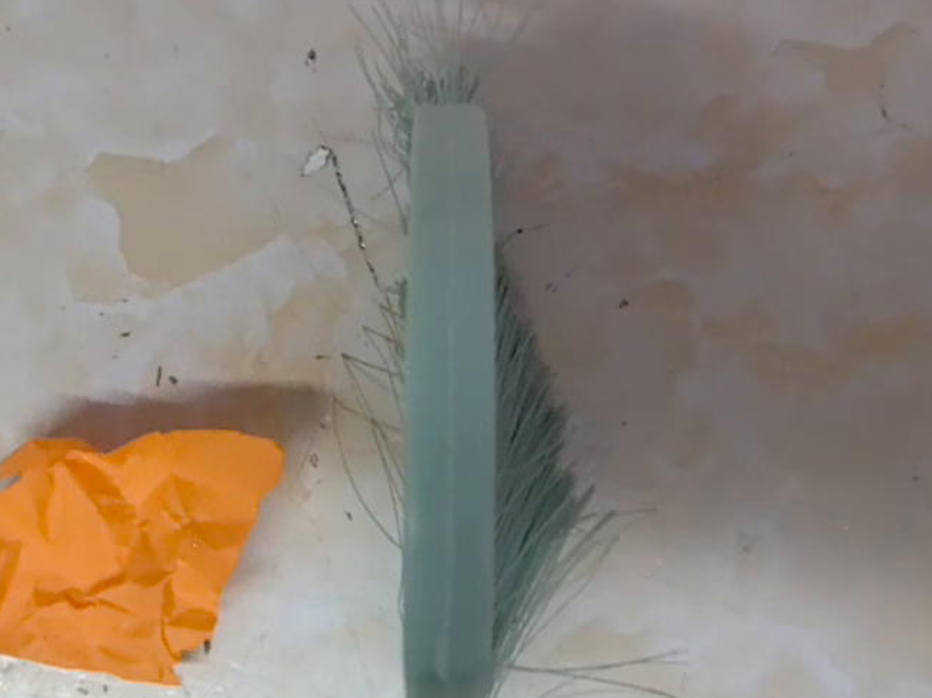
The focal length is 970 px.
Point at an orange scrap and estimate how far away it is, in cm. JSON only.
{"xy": [101, 550], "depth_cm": 19.1}
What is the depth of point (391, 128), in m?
0.21
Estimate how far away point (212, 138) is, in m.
0.21
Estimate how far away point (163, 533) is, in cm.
19.0
